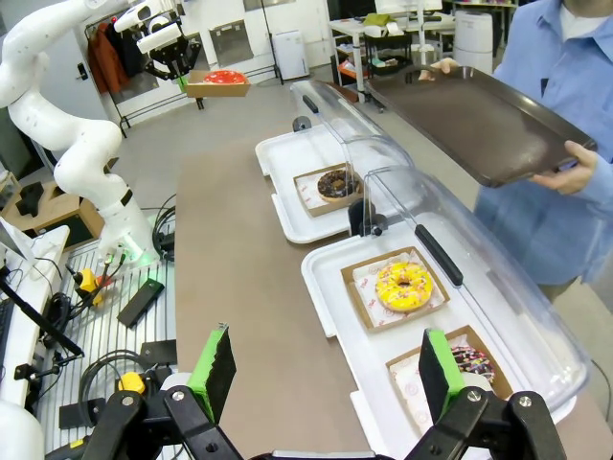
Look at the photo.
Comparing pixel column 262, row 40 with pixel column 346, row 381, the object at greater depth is pixel column 262, row 40.
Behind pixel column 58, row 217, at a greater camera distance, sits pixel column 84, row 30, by 0.77 m.
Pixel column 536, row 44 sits 0.45 m from the camera.
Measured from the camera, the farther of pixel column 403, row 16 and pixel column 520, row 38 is pixel column 403, row 16.
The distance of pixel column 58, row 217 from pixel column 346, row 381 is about 2.46 m.
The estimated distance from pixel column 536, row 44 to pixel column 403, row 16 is 3.03 m.
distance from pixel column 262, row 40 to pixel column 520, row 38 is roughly 3.90 m
